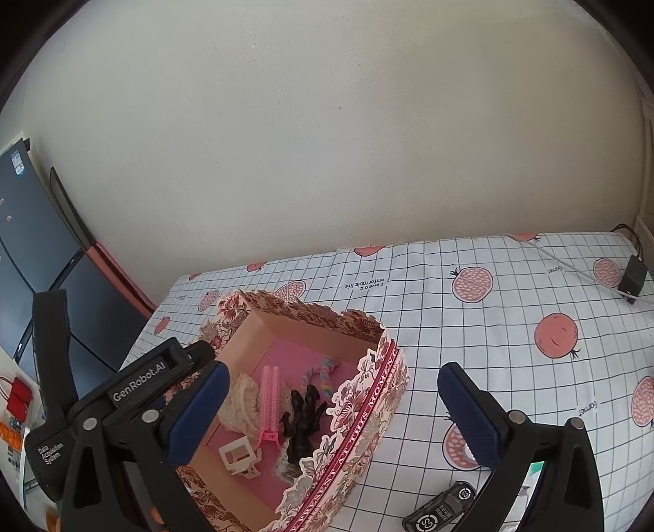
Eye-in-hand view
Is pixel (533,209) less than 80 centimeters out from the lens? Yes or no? Yes.
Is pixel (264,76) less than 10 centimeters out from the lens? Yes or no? No.
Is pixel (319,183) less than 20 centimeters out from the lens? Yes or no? No.
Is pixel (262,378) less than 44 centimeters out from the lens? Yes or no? Yes.
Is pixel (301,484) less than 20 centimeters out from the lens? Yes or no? Yes.
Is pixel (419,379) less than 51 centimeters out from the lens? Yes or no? Yes.
